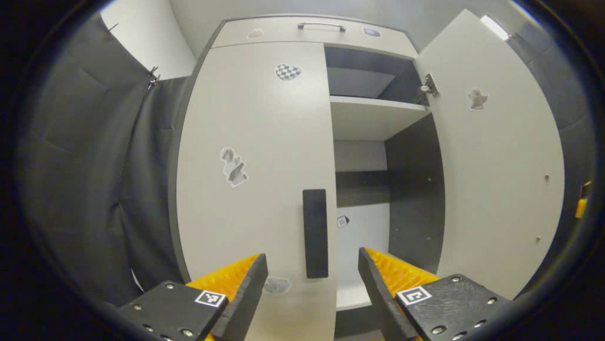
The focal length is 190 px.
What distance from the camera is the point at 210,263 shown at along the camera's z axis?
0.258m

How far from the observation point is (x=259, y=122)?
0.297 metres

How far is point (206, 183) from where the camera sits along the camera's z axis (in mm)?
278

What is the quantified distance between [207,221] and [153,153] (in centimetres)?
84.2

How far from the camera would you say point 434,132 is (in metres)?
0.334

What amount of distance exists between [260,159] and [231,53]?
292 millimetres

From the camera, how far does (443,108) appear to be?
287 millimetres

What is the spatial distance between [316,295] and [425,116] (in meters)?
0.479

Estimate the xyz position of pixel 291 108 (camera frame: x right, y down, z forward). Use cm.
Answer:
(-1.9, -11.9, 30.4)

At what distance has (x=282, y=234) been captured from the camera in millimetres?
271

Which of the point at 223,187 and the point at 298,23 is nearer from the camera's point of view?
the point at 223,187

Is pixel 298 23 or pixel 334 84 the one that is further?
pixel 334 84

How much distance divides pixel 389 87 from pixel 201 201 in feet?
2.003

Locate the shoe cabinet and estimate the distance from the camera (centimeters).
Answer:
[264,180], 28.3 centimeters

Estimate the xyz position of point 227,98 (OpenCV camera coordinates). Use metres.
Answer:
(-0.137, -0.147, 0.303)

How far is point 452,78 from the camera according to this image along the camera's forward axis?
238mm

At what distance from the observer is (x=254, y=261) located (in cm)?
12.9

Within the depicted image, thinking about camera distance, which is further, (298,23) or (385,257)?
(298,23)
